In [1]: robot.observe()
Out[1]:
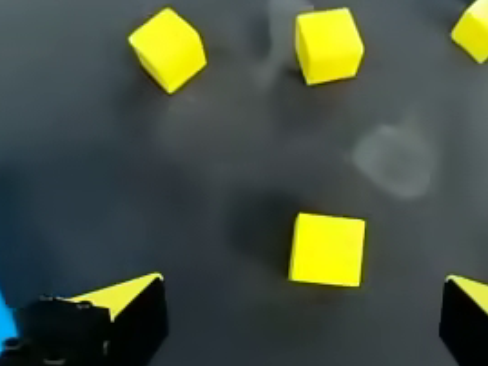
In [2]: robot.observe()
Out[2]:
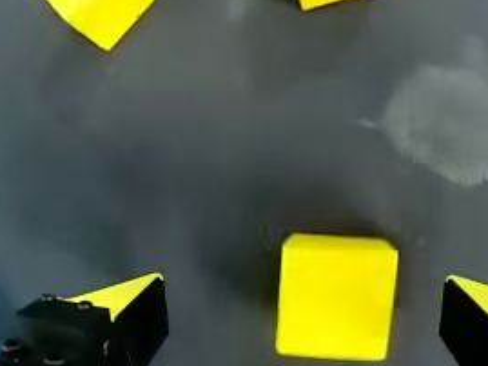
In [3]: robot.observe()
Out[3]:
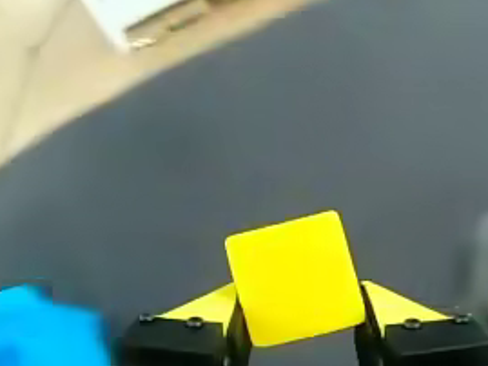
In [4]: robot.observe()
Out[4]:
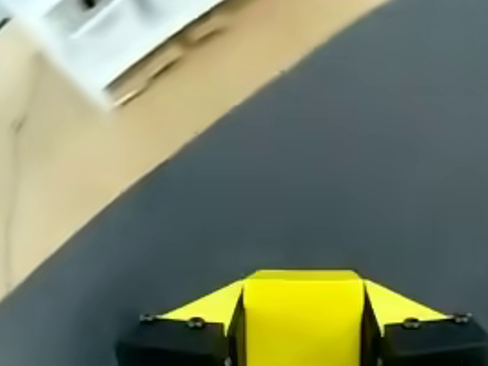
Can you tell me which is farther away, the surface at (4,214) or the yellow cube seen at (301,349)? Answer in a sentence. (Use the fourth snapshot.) The surface at (4,214) is more distant.
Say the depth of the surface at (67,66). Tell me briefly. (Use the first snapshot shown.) 9 inches.
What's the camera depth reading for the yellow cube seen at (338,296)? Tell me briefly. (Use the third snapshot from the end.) 4 inches or so.
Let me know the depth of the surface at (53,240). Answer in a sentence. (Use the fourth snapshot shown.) The surface at (53,240) sits about 50 inches away.
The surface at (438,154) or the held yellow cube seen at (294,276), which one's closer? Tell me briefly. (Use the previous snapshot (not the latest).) The held yellow cube seen at (294,276), it seems.
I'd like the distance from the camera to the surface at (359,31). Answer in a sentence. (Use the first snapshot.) The depth is 9 inches.
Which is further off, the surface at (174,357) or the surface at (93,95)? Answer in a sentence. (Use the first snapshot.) The surface at (93,95), it's more distant.
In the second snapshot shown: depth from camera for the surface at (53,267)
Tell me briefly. Roughly 6 inches from the viewpoint.
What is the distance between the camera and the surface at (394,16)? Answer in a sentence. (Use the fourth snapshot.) The surface at (394,16) sits about 13 inches away.
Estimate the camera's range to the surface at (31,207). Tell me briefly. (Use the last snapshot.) Estimated at 54 inches.
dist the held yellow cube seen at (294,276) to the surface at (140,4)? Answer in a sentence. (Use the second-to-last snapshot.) That's roughly 56 inches.
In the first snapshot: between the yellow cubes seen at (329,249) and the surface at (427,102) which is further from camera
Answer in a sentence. I'd go with the surface at (427,102).
